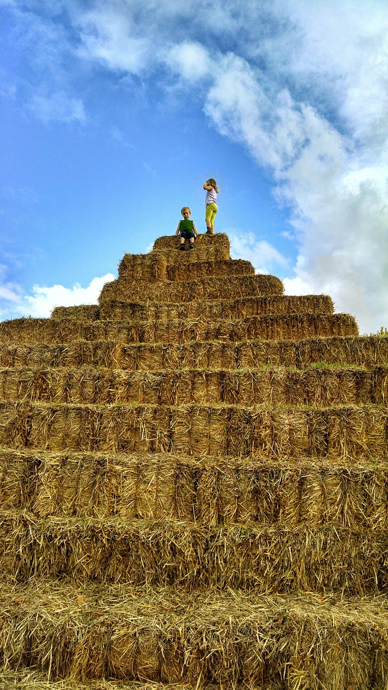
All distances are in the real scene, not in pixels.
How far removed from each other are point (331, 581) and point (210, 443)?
1.84 m

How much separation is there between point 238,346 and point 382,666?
3993mm

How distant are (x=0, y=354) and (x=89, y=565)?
15.1 ft

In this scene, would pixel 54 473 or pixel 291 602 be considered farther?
pixel 54 473

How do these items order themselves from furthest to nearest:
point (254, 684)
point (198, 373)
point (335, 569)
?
point (198, 373) → point (335, 569) → point (254, 684)

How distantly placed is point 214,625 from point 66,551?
1.66 meters

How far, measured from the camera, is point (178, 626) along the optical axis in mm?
3111

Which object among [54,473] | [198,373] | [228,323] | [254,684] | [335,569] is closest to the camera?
[254,684]

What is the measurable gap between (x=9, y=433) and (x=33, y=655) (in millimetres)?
2736

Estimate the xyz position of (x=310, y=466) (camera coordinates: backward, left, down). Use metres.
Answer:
(-4.12, -1.22, 1.27)

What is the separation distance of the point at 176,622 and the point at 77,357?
14.3 ft

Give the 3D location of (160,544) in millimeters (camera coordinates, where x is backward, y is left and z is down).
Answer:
(-3787, 319, 1922)

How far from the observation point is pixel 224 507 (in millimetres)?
4047

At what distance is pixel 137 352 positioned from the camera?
6.37 meters

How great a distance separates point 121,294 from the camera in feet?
29.2

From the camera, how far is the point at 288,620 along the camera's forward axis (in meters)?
3.06

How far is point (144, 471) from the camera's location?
4.26m

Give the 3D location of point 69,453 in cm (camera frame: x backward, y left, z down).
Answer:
(-468, 148, 128)

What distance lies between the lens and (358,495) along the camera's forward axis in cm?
398

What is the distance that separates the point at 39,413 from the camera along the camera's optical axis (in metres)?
5.25

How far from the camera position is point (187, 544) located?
3.77 metres

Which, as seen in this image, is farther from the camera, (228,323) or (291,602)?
(228,323)

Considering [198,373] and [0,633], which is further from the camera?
[198,373]
